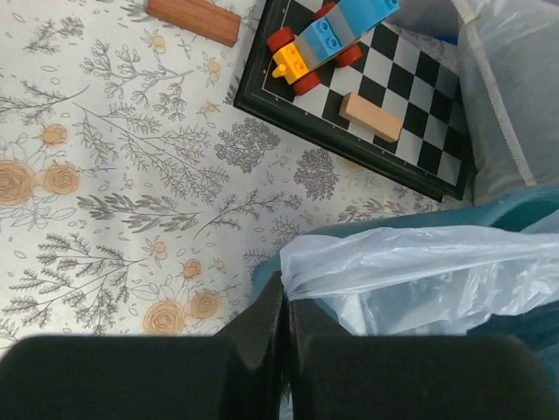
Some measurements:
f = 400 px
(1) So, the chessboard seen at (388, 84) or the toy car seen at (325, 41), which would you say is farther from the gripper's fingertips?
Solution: The chessboard
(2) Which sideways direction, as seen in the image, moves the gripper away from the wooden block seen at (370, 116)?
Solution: Left
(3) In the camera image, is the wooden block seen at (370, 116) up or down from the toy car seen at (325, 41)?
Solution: Down
